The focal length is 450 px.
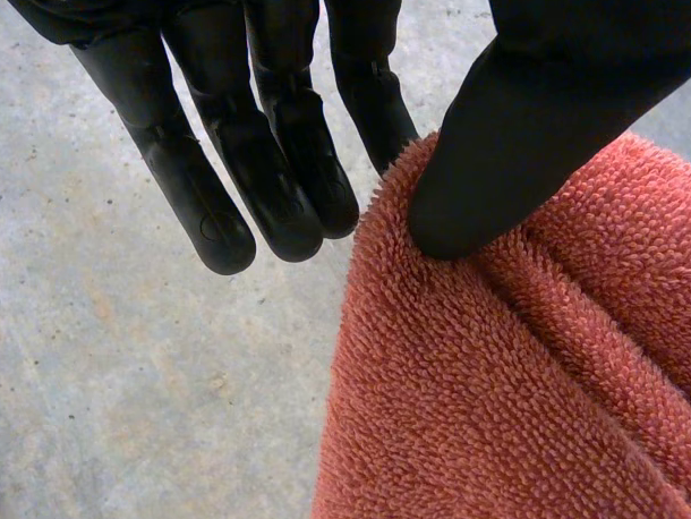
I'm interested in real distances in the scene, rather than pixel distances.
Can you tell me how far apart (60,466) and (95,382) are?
117 millimetres

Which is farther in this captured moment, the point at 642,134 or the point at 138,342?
the point at 642,134

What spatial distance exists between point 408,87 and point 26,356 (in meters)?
0.77

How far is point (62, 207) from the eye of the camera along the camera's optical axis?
27.12 inches

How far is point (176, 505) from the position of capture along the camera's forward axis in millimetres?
615

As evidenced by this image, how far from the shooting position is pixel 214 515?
0.62 meters

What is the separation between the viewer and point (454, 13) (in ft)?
3.00

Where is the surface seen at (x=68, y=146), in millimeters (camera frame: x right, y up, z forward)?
(-446, 182, 713)

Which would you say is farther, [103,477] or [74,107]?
[74,107]

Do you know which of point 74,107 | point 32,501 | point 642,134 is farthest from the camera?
point 642,134

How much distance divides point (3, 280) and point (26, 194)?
13.7 cm

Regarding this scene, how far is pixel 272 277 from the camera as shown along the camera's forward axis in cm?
71.8

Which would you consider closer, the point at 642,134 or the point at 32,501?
the point at 32,501

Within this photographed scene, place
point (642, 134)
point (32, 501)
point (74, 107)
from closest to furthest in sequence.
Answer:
1. point (32, 501)
2. point (74, 107)
3. point (642, 134)

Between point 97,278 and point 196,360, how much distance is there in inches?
7.73

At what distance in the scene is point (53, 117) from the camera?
2.365 ft

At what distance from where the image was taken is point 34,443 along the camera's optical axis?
0.61 meters

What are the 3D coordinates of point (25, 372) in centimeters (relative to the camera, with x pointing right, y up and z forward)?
(-45.5, -16.0, 62.5)

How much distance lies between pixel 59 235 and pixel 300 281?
0.38 meters

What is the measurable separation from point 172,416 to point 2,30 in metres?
0.70

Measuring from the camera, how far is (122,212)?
70.2cm

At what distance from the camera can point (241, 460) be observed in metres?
0.64

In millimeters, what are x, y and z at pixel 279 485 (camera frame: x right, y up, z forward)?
(-97, -331, 643)
